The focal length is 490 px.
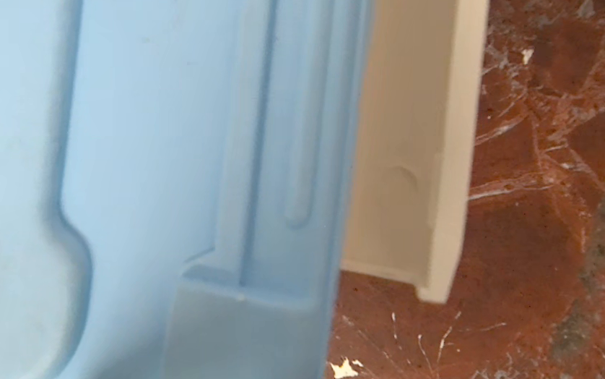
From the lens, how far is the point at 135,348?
9.8 centimetres

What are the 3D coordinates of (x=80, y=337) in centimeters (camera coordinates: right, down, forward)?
(-4.8, 3.0, 9.9)

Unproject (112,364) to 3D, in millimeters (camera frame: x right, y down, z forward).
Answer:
(-40, 34, 98)

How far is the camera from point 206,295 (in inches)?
3.47

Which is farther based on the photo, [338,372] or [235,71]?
[338,372]

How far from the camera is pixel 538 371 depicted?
0.259 meters

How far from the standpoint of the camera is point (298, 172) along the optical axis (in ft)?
0.288

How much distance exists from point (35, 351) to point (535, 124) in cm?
23.4

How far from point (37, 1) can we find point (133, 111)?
1.34 inches

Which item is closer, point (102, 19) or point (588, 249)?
point (102, 19)

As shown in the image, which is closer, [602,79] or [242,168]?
[242,168]

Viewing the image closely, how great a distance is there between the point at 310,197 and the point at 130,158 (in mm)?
37

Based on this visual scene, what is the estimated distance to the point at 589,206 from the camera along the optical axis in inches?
10.05

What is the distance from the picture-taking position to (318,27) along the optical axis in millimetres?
87

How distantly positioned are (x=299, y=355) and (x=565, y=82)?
21.7cm

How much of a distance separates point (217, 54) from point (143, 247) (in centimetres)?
3.9

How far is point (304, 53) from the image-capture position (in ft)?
0.285

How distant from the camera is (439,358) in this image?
26.3cm

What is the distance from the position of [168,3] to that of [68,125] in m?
0.033

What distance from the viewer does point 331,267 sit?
0.088 metres

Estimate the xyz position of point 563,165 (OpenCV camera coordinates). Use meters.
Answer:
(0.113, -0.011, 0.256)
